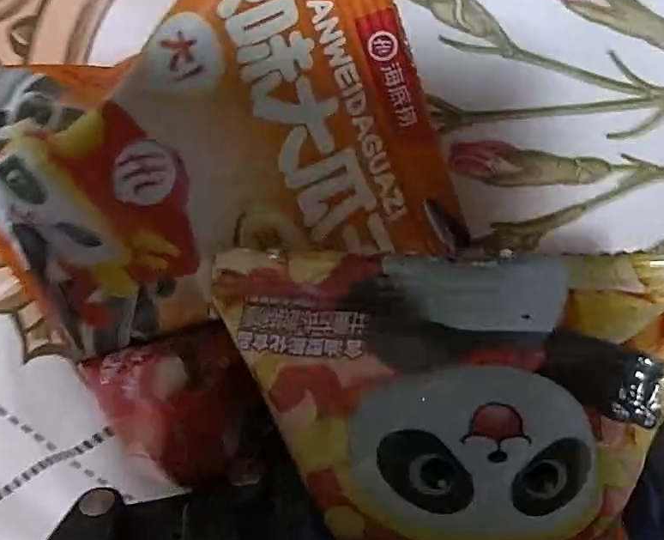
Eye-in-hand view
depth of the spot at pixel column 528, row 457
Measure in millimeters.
68 millimeters.

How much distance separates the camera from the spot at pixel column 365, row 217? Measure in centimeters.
9.9 centimeters.

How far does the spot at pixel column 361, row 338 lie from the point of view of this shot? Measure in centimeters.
7.3 centimeters.

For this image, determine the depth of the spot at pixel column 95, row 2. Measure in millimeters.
101 millimeters.

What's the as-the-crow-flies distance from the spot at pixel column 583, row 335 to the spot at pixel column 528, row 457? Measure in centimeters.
1.9 centimeters.

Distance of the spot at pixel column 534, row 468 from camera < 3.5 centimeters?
No.

